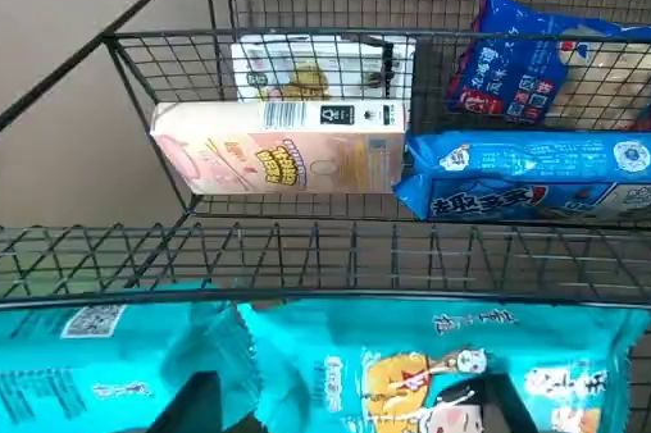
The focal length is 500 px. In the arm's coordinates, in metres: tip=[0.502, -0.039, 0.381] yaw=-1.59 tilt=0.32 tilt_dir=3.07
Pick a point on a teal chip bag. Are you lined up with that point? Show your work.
Teal chip bag: pixel (368, 378)
Going straight down, the gripper lands at: (355, 382)
Offset right in the image: about 0.004 m
Offset up in the image: about 0.004 m
Image right, in the arm's axes = (cos(yaw), sin(yaw)) = (cos(-1.59), sin(-1.59)) = (-0.019, -1.000)
Image up, in the arm's axes = (-sin(yaw), cos(yaw)) = (1.000, -0.019)
Move = offset right * image right + offset up * image up = 0.004 * (-0.019, -1.000) + 0.004 * (1.000, -0.019) = (0.004, -0.004) m
New position = tip + move = (0.502, -0.039) + (0.004, -0.004) = (0.506, -0.043) m
Length of the move = sqrt(0.004^2 + (-0.004)^2) = 0.006 m
Lined up (within 0.02 m)? 0.006 < 0.02, so yes
